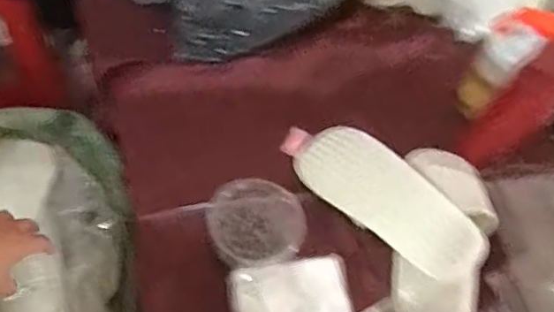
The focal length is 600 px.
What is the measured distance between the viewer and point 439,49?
99.6cm

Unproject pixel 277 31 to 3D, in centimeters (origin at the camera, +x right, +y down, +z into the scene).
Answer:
(-0.2, -18.6, 91.3)

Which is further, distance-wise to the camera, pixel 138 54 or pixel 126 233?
pixel 138 54

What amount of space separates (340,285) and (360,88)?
357 mm

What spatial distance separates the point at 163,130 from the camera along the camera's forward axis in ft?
3.15

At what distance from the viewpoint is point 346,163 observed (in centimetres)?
83.1

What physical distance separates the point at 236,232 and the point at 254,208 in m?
0.04

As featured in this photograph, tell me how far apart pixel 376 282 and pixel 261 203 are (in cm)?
18.6

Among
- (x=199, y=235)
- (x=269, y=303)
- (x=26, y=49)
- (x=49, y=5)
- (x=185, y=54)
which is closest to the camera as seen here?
(x=269, y=303)

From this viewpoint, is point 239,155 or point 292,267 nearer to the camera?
point 292,267

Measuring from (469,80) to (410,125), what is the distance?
0.372 feet

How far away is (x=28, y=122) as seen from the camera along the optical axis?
0.87 metres

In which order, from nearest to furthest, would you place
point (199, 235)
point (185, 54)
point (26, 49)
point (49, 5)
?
1. point (199, 235)
2. point (185, 54)
3. point (49, 5)
4. point (26, 49)

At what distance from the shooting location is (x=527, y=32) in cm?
79.8

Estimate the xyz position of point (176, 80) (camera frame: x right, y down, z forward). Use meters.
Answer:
(-0.155, -0.115, 0.909)

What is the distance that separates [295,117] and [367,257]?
258mm

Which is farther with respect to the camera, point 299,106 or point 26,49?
point 26,49

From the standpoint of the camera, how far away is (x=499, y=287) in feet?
2.66

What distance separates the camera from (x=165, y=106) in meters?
0.93

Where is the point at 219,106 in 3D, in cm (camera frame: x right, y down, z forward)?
(-9.1, -7.7, 93.6)

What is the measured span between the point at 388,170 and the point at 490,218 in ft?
0.45

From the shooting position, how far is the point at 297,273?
2.361 feet

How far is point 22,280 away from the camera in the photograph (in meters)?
0.77
